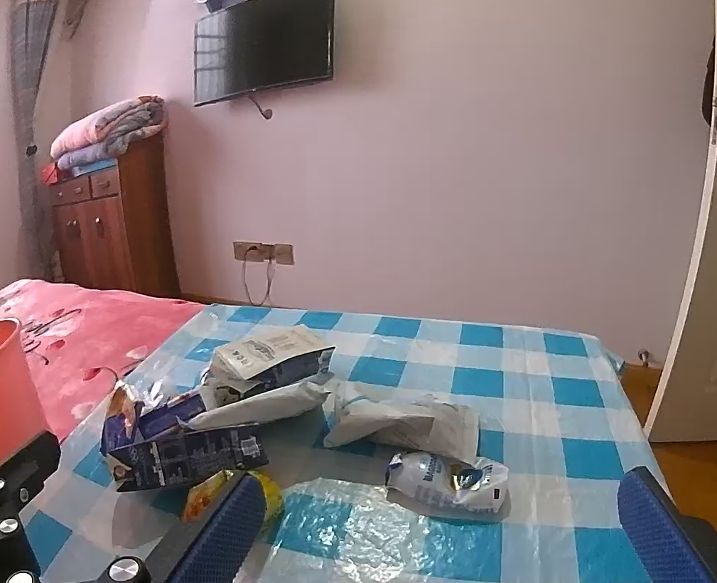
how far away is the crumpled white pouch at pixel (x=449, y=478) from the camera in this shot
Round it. The crumpled white pouch at pixel (x=449, y=478) has a depth from the camera of 31 cm.
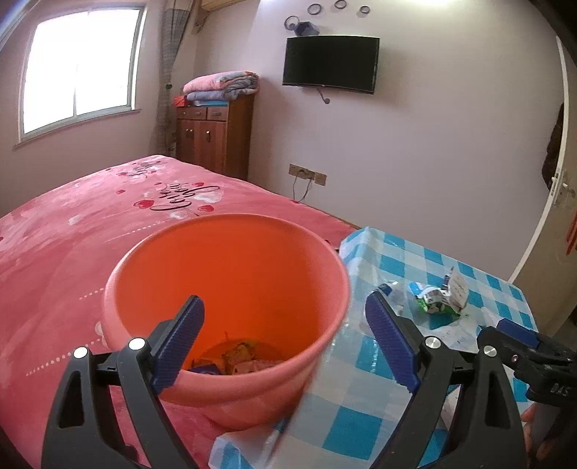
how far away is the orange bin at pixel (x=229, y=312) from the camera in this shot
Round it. The orange bin at pixel (x=229, y=312) has a depth from the camera of 29 cm.
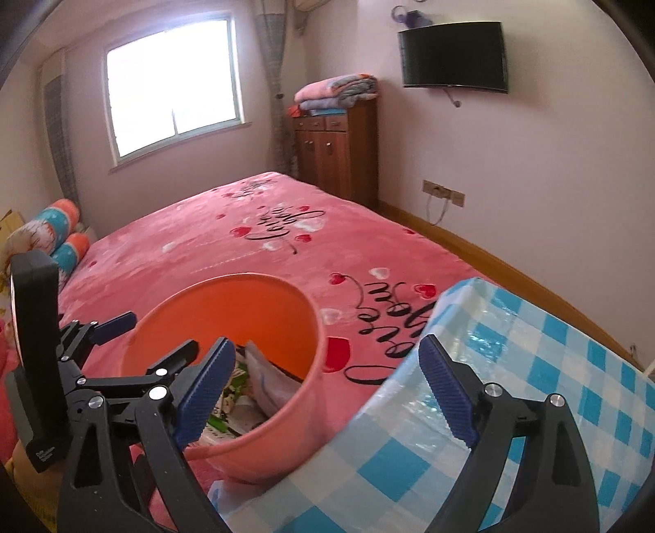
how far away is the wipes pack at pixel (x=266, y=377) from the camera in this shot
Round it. The wipes pack at pixel (x=266, y=377) has a depth from the camera of 22 cm.
